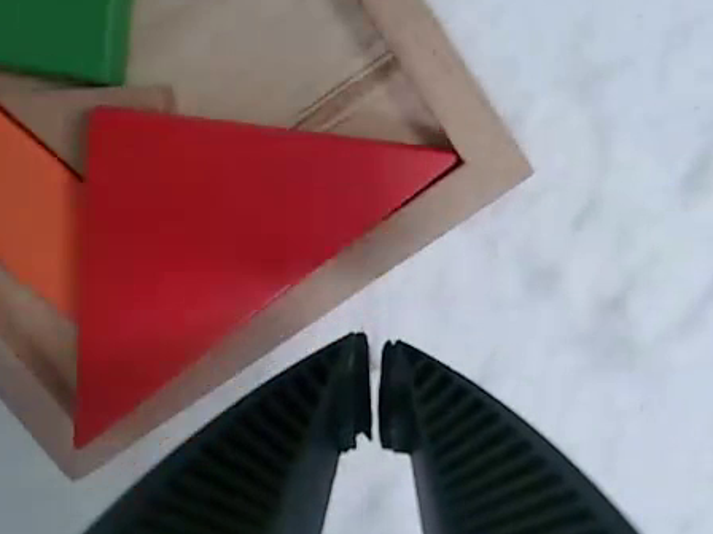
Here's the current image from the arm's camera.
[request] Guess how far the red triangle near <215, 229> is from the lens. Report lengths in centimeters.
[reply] 15.4 centimetres
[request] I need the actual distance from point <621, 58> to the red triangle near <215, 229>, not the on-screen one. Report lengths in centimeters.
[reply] 9.6 centimetres
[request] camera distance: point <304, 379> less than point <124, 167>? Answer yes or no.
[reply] yes
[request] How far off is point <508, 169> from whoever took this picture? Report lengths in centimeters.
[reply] 15.6 centimetres
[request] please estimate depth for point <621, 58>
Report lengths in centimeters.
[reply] 15.6 centimetres
